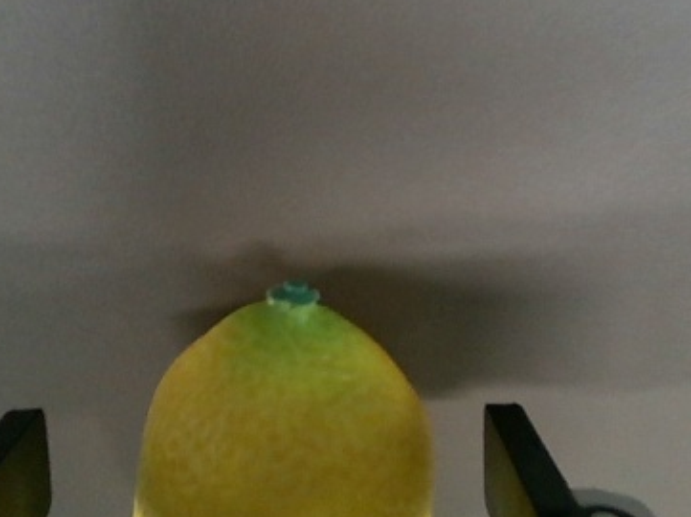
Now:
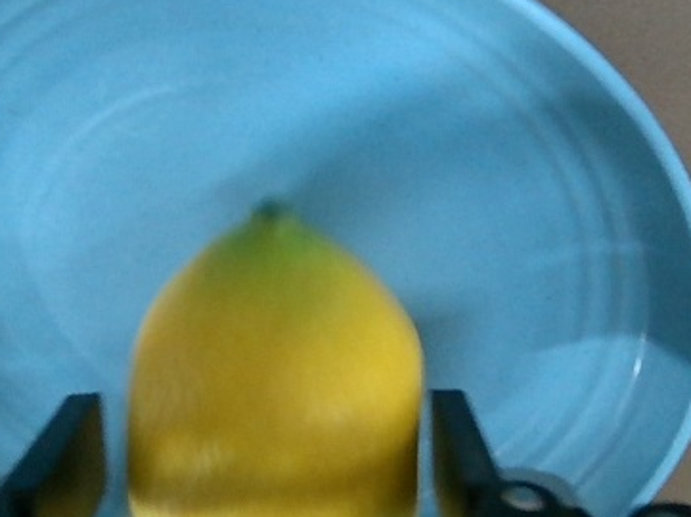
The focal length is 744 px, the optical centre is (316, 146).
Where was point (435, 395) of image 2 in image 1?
on the gripper
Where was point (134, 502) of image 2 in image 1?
moved
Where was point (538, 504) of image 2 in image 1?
on the gripper
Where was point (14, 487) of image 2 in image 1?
on the gripper
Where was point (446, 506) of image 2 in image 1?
on the gripper
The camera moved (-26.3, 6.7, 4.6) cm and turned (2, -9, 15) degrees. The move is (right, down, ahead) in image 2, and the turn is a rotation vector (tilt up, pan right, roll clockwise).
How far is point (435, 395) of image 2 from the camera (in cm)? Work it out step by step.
In image 1: it moves with the camera, so can't triangulate
Estimated depth ≈ 14.9 cm
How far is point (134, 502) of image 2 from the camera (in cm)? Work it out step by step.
In image 1: it moved, so can't triangulate
Estimated depth ≈ 14.1 cm
